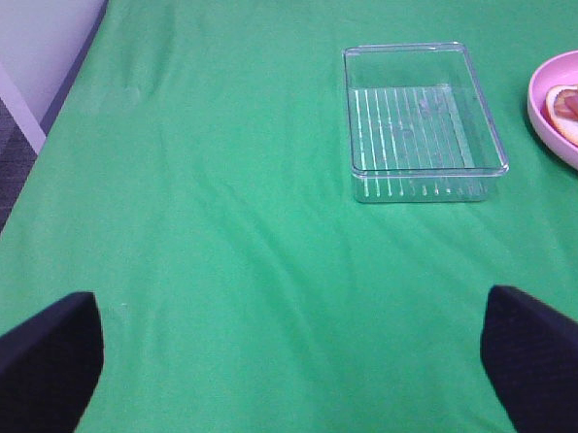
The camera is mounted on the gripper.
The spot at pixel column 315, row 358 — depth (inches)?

14.4

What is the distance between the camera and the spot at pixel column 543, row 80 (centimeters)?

51.7

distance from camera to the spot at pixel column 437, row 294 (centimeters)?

39.3

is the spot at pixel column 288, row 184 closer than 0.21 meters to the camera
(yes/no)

No.

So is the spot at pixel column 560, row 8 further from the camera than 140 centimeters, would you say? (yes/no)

No.

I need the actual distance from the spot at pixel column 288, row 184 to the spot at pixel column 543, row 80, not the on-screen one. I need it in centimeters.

30.4

